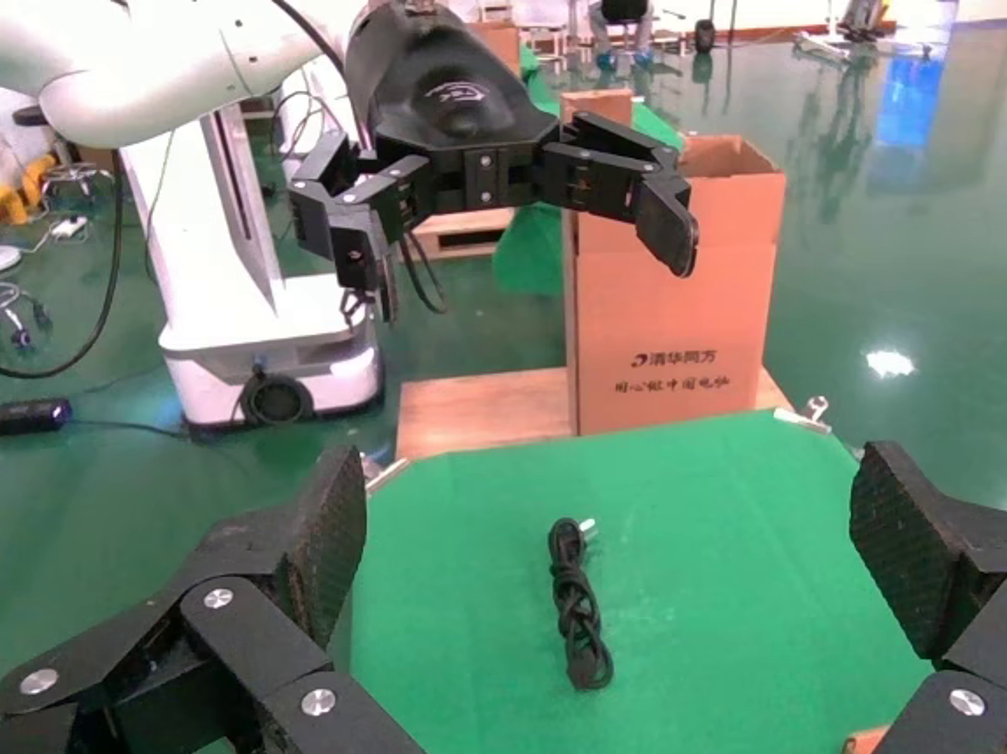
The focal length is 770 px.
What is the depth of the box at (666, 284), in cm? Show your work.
Actual size ≈ 40.3 cm
Edge pixels: (574, 288), (772, 280)
Size in pixels = √((772 - 574)² + (288 - 280)²) = 198 px
Distance = focal length · actual size / size in pixels = 770 · 40.3 / 198 = 156.7 cm
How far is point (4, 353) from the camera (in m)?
2.782
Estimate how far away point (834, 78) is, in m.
5.010
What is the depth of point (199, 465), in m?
2.133
